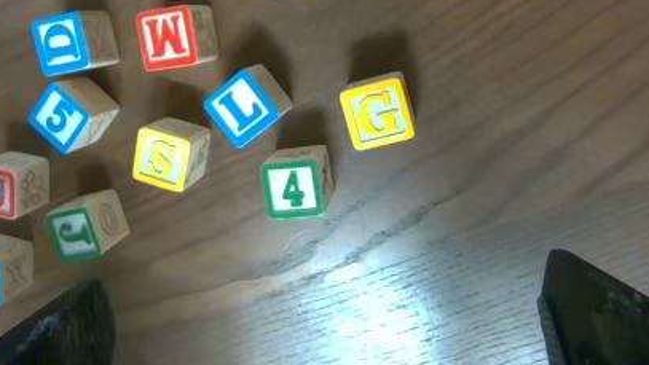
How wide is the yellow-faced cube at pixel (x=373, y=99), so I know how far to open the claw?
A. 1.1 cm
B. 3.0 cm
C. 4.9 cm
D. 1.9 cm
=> B. 3.0 cm
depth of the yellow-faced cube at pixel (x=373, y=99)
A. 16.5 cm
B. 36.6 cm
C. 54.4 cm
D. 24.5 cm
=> D. 24.5 cm
